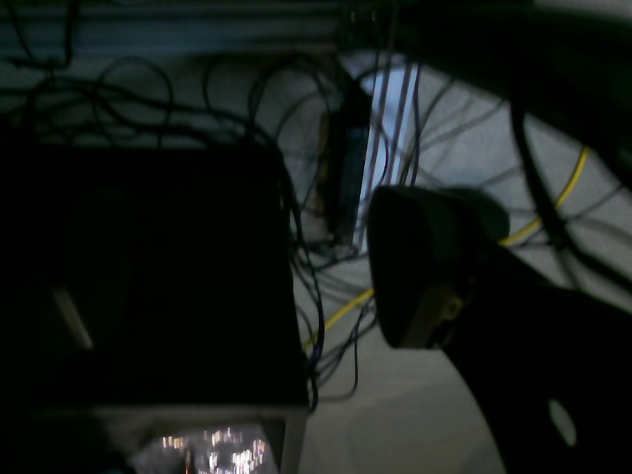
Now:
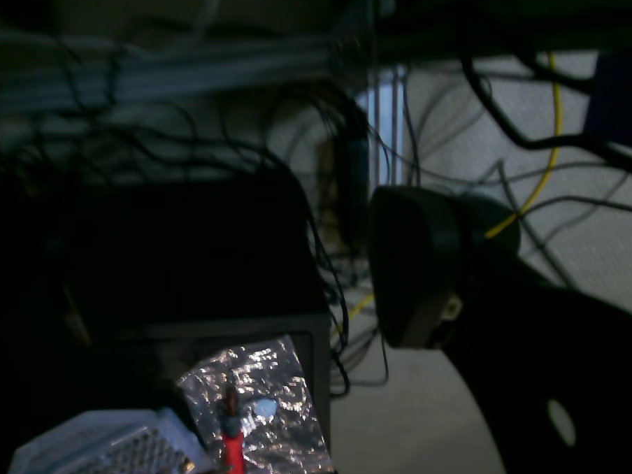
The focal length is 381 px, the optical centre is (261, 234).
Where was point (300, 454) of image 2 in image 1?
out of view
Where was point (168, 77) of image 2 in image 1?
[141, 31]
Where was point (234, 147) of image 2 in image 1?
[216, 116]
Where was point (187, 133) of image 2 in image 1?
[163, 95]
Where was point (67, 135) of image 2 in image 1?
[17, 87]
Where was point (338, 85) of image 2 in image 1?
[342, 62]
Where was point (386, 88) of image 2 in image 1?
[398, 71]
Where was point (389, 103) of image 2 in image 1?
[399, 87]
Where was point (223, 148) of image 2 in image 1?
[203, 116]
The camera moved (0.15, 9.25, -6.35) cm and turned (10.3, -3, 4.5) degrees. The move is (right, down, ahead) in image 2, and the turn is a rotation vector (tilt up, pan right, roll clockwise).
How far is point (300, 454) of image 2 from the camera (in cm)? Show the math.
Same point in image 1: out of view, so can't triangulate
Depth by eye: about 32.8 cm
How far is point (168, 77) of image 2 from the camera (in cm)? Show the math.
Same point in image 1: (141, 31)
Lens distortion: small
Corrected for the turn = (141, 31) rotated by (-10.3, 3, -4.5) degrees = (159, 122)
Disparity in y = 122 - 77 = 45 px
Pixels from centre = 122 - 234 = -112 px
Depth = (focal length * move down - pixels from centre * move ahead) / disparity = (381 * 9.25 - (-112) * (-6.35)) / 45 = (3524.25 - 711.2) / 45 = 2813.05 / 45 = 62.5 cm
